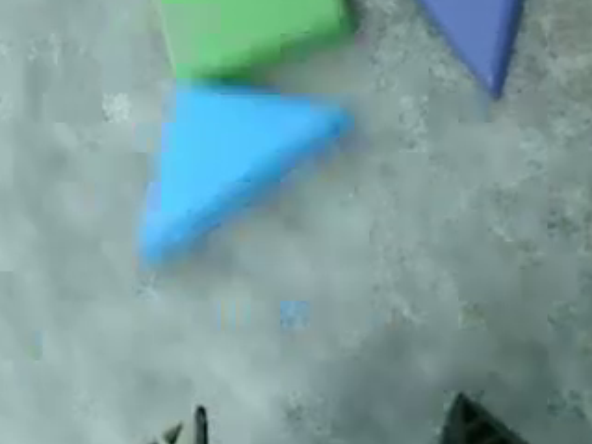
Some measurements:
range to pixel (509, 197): 6 in.
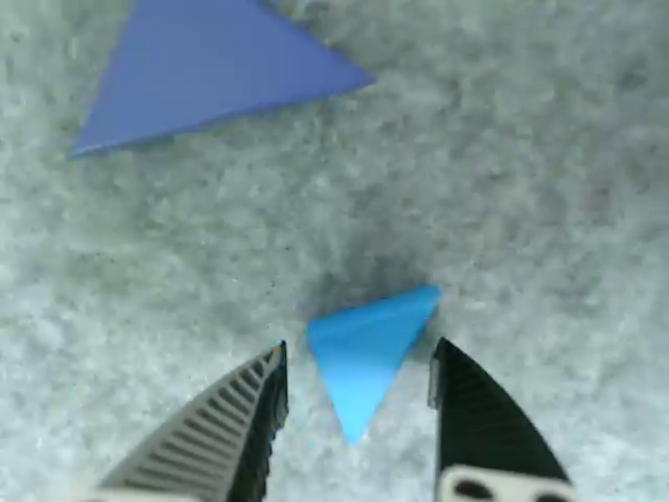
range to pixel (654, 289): 5 in.
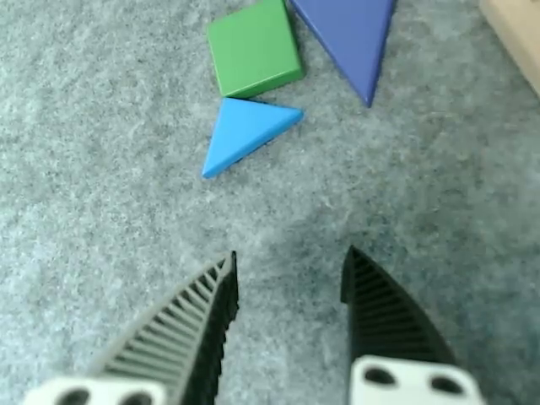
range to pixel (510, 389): 5 in.
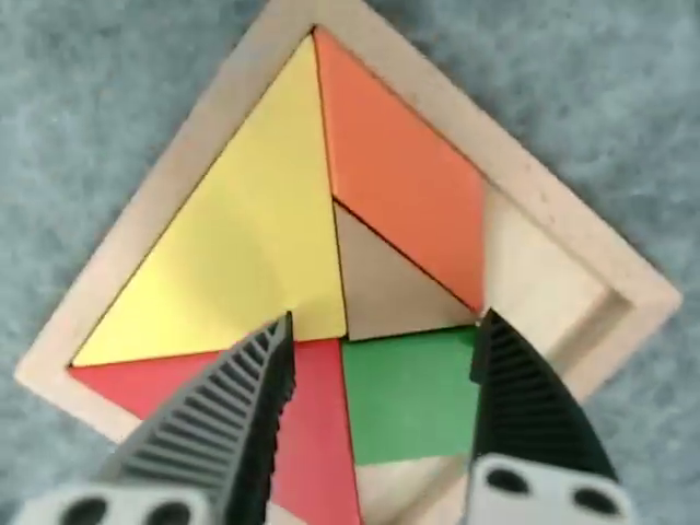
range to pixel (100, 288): 5 in.
